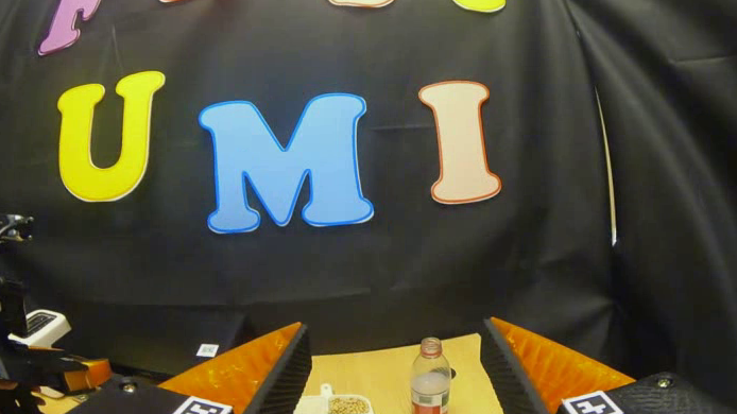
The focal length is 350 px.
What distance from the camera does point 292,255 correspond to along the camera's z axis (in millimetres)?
688

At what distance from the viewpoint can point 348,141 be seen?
678mm

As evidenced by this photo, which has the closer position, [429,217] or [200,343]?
[200,343]

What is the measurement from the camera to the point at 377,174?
2.286 ft

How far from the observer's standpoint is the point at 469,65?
706mm

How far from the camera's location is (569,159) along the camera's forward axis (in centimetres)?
71.8

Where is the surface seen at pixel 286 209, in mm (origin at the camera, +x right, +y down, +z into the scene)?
(-166, 7, 671)

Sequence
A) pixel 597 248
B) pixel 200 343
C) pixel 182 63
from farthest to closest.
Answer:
1. pixel 597 248
2. pixel 182 63
3. pixel 200 343

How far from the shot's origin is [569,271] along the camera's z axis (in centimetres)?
75.1

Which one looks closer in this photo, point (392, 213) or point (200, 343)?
point (200, 343)

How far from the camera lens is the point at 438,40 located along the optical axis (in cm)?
69.0

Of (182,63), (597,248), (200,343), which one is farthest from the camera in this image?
(597,248)

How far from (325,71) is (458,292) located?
2.080ft

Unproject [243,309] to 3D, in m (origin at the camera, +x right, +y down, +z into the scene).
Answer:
(-0.276, 0.258, 0.686)

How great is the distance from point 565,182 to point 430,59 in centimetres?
46.3

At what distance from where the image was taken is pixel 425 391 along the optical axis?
1.395 ft

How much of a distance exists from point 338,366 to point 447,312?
0.957 feet

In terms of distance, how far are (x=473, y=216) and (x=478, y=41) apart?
1.580 feet

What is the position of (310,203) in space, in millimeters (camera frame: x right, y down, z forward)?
(-117, -8, 679)

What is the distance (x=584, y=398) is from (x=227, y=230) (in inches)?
26.95

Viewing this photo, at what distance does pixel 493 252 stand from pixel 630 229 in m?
0.358

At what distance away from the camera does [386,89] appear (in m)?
0.681
